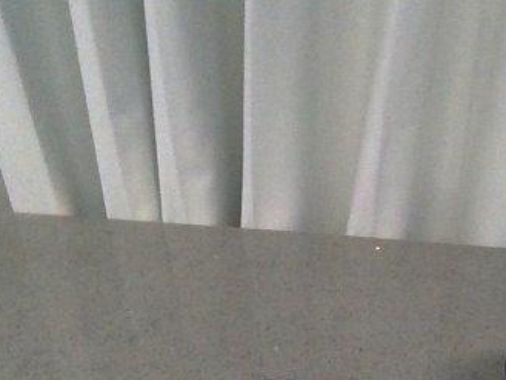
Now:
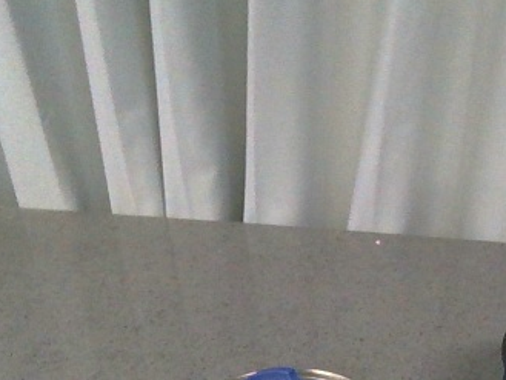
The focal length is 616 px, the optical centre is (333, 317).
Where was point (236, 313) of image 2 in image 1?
[232, 321]
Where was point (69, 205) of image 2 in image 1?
[64, 209]
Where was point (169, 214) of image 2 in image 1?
[165, 219]
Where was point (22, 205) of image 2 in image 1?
[16, 210]
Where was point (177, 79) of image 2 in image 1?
[173, 82]
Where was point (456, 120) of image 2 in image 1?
[456, 124]
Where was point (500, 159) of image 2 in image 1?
[502, 163]
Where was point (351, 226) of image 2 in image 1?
[350, 232]
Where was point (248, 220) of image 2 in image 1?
[245, 225]
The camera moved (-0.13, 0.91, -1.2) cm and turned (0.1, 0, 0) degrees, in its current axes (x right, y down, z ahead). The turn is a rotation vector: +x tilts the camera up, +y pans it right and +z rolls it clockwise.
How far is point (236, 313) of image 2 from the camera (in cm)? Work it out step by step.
In image 1: (232, 321)
Lens distortion: small
Without the rotation = (232, 321) rotated by (-0.1, 0, 0) degrees = (232, 322)
Parallax in y = 322 - 313 = 9 px, too small to triangulate
Estimated depth ≈ 59.0 cm
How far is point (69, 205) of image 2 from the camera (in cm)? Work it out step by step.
In image 1: (64, 209)
Lens distortion: small
Without the rotation = (64, 209) rotated by (-0.1, 0, 0) degrees = (64, 210)
Parallax in x = 64 - 69 = -5 px, too small to triangulate
Estimated depth ≈ 78.5 cm
